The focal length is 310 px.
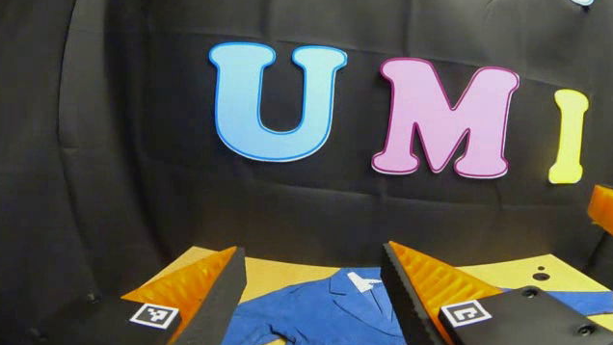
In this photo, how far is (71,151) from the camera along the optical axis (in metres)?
0.632

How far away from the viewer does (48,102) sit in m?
0.548

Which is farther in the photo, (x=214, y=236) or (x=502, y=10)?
(x=214, y=236)

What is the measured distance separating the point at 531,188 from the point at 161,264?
109.0cm

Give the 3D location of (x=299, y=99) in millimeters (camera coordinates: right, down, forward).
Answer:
(-16, -181, 659)

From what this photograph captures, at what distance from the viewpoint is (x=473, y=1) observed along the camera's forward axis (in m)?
0.549

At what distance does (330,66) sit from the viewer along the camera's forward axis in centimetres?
62.6

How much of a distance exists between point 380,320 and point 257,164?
18.86 inches

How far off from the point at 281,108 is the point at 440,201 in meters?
0.455

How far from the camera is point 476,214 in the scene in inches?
27.23

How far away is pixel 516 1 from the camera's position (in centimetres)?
53.4

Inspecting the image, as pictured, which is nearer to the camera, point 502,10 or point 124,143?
point 502,10

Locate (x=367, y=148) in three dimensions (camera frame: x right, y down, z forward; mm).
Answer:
(137, -58, 677)

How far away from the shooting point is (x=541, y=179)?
63.8 centimetres

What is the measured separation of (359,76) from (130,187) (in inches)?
27.56

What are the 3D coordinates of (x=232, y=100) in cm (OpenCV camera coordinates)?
(-17.0, -18.2, 67.2)

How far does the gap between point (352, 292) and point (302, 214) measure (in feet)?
0.811

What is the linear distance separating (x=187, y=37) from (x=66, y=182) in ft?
1.759

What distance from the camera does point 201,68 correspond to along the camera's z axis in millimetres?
660

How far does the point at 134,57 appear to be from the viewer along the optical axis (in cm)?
67.0

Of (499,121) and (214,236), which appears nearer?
(499,121)
